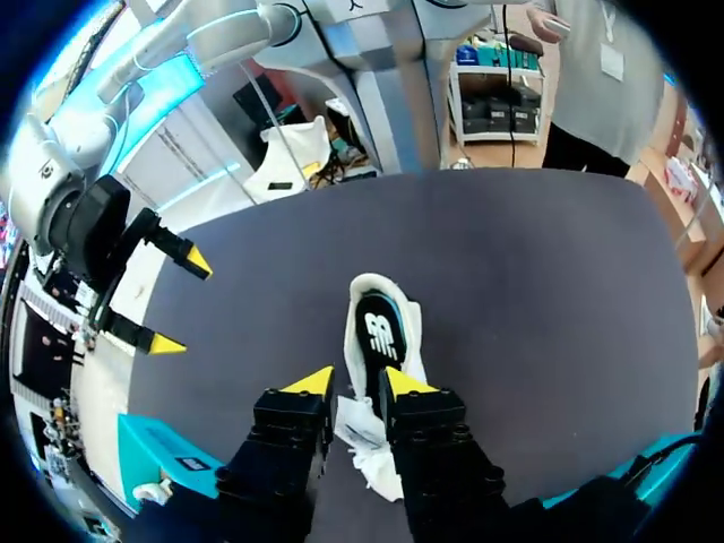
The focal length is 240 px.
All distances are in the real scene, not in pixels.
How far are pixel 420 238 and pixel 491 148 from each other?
177.5 cm

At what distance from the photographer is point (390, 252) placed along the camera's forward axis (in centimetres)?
41.2

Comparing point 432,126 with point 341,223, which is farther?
point 432,126

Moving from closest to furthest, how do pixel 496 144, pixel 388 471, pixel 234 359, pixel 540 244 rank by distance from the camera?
pixel 388 471, pixel 540 244, pixel 234 359, pixel 496 144

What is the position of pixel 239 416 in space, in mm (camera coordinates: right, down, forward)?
(-218, 252, 338)

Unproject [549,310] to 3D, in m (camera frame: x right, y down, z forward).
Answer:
(0.288, 0.051, 0.279)

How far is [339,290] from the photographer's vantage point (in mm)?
405

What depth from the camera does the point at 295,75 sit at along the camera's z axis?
1.621 metres

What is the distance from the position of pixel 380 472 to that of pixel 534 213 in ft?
1.605

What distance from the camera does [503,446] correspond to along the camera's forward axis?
215 mm

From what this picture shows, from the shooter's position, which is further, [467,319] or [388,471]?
[467,319]

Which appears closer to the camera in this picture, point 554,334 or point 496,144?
point 554,334

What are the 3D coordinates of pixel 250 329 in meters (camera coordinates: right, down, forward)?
(-0.212, 0.102, 0.422)

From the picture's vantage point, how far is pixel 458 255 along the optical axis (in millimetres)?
371

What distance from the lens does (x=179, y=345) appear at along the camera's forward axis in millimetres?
167

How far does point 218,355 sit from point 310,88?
241.3 centimetres

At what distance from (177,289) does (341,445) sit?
2.109 feet

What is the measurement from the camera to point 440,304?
1.123 ft

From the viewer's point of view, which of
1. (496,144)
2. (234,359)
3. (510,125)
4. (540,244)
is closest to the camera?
(540,244)

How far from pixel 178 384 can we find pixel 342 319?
1.484ft

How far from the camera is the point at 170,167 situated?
255.0 centimetres

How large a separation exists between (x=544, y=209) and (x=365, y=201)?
379 millimetres

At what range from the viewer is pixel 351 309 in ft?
0.936
